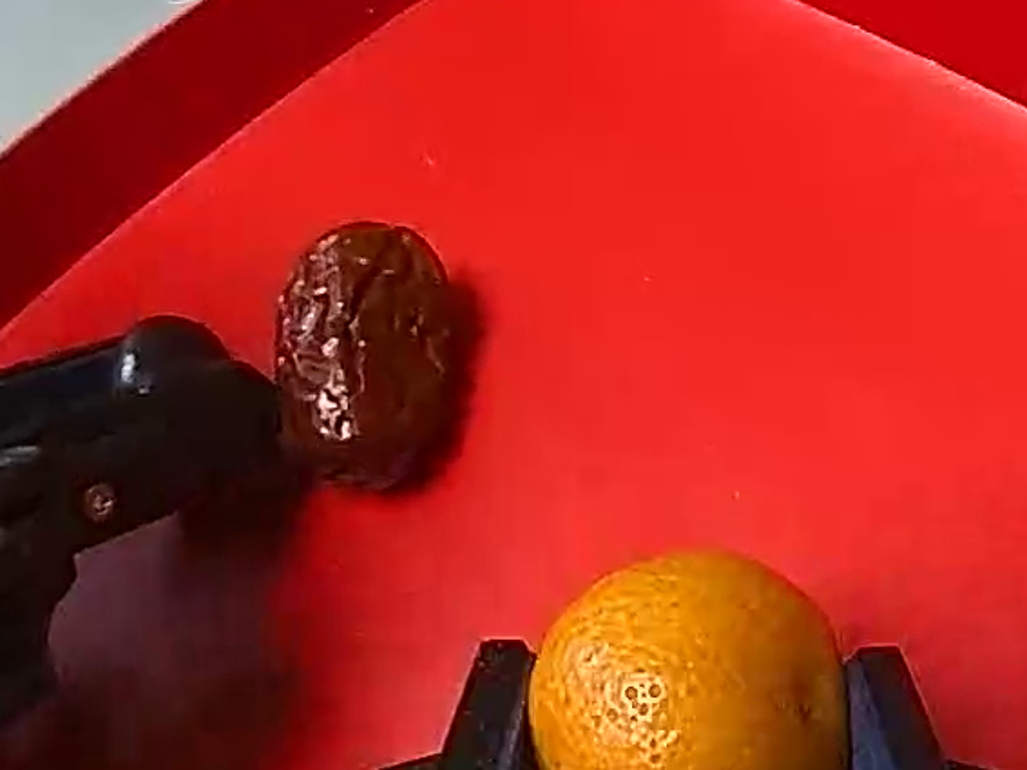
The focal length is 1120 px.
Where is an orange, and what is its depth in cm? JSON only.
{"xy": [685, 718], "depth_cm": 9.8}
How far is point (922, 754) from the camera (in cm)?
9.4
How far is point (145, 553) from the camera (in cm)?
17.2
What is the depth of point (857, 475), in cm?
16.5
